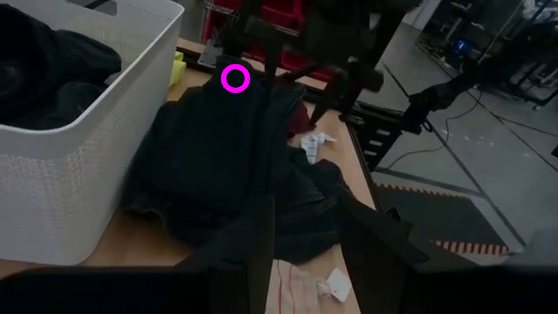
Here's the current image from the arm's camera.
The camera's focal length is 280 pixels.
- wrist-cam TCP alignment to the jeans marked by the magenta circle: left 90 mm and up 20 mm
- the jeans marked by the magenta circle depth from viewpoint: 489 mm
